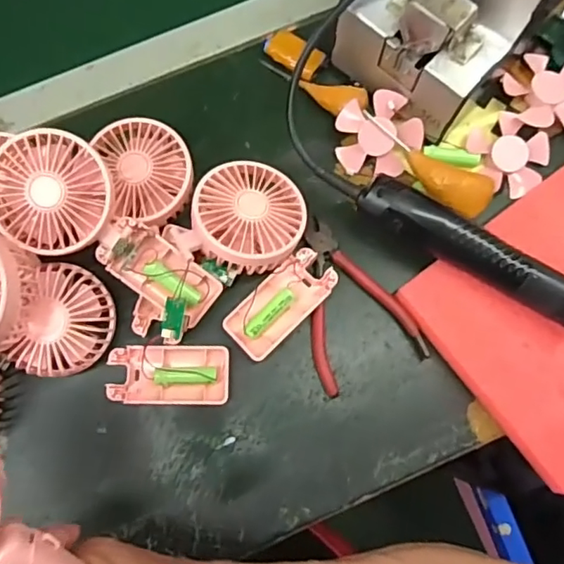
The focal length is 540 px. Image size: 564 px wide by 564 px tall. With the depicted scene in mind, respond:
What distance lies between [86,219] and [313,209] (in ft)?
0.617

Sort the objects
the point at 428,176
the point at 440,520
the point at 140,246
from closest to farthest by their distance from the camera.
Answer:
the point at 140,246 < the point at 428,176 < the point at 440,520

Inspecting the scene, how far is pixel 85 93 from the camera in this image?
49.0 cm

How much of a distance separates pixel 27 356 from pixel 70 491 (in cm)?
11.5

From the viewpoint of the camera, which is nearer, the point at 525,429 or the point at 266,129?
the point at 525,429

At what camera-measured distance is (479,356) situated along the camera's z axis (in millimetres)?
447

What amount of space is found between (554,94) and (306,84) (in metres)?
0.211

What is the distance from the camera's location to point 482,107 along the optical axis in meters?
0.495

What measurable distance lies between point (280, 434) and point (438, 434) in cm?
12.5

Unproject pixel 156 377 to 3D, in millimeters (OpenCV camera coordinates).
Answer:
(-99, 75, 423)

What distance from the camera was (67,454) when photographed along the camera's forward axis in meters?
0.426

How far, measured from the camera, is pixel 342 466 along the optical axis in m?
0.422

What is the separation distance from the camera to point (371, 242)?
1.563 ft

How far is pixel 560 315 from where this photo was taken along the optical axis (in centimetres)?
41.9

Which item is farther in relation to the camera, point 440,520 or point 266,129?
point 440,520

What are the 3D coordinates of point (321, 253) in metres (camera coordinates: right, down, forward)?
(0.032, -0.024, 0.456)

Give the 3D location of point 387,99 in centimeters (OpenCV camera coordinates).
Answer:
(8.7, -15.1, 45.9)

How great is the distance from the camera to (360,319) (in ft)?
1.491

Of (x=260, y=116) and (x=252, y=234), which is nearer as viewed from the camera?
(x=252, y=234)

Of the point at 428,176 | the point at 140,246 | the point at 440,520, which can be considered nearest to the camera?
the point at 140,246

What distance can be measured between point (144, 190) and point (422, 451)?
0.995 ft

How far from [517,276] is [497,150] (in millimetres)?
125

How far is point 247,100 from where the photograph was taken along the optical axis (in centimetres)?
49.3
